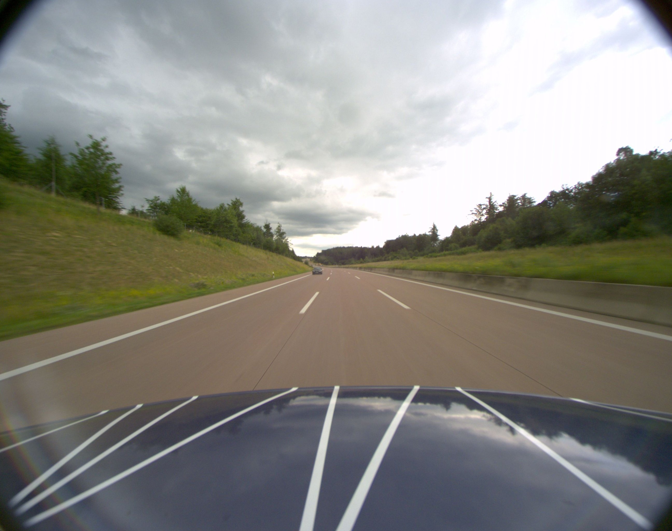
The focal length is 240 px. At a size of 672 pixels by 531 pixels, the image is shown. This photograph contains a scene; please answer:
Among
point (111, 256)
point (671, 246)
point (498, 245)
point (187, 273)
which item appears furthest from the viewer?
point (498, 245)

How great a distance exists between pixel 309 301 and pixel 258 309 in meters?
2.42

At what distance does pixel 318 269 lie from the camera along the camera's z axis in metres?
43.2

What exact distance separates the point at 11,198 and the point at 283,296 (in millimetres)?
22481

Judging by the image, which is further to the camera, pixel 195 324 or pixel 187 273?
pixel 187 273

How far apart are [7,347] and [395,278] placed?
23908 millimetres

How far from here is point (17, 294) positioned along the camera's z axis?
976 centimetres

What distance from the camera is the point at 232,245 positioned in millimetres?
52581

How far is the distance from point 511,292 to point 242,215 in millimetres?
79792

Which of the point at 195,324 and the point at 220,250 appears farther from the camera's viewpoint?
the point at 220,250

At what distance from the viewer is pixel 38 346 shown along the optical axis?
559 cm

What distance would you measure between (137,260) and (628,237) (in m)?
57.4

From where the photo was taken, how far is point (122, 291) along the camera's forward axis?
1365cm

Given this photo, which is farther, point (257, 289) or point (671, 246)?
point (671, 246)

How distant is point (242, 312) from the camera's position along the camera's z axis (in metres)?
8.99

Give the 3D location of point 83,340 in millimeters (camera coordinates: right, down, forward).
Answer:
(-6369, 1811, 5920)

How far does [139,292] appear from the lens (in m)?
14.4

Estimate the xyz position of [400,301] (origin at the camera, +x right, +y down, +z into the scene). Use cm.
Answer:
(271, 144, 1014)

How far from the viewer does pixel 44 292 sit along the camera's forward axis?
10578 millimetres

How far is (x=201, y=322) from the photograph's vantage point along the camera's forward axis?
7.48m

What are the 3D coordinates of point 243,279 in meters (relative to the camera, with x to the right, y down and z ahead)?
(-10.71, 1.25, 26.98)

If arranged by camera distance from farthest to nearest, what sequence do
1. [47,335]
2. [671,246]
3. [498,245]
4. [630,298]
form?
[498,245] → [671,246] → [47,335] → [630,298]

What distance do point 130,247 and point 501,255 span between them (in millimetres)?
62716
